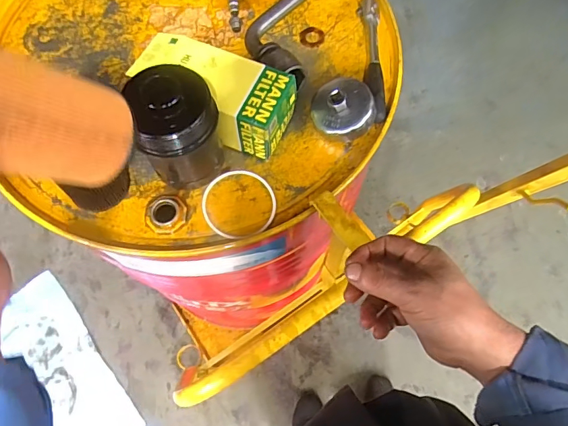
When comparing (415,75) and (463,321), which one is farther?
(415,75)

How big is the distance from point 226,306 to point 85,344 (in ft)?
2.359

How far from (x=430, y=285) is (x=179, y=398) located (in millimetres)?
426

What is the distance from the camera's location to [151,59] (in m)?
0.499

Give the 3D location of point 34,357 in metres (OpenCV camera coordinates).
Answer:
(-0.755, 0.438, 1.311)

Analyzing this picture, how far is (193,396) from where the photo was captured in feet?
1.959

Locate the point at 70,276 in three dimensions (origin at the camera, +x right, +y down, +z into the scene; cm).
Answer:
(-69.1, 20.4, 140.0)

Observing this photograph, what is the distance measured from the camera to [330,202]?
0.483 metres

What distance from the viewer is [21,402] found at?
0.253 meters

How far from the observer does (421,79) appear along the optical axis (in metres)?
1.561

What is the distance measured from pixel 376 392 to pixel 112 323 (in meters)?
0.844

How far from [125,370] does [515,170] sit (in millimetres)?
1399

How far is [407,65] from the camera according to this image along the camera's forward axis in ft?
5.214

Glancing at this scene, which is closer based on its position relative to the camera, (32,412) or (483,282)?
(32,412)

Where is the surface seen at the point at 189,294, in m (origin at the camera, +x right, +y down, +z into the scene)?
(-0.189, 0.165, 0.870)

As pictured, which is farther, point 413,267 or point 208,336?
point 208,336

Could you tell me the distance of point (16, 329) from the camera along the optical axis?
1.324 m

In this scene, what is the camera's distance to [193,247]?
500mm

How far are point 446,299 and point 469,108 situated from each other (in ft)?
4.465

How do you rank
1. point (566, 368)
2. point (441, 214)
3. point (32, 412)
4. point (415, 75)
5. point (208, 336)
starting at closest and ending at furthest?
point (32, 412), point (566, 368), point (441, 214), point (208, 336), point (415, 75)

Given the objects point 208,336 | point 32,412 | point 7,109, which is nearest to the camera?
point 7,109

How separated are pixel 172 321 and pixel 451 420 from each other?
110.5 cm

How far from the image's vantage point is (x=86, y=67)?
0.589 meters
